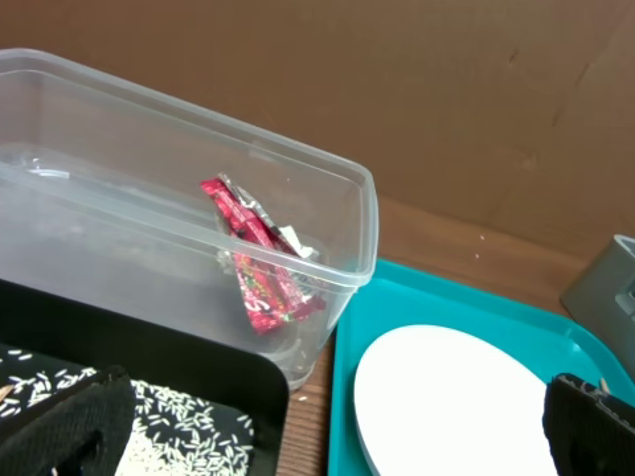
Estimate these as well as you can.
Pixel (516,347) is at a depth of 413 millimeters.
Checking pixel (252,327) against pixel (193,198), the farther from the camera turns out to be pixel (193,198).
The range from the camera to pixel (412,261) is 496 millimeters.
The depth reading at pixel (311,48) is 534 millimeters.
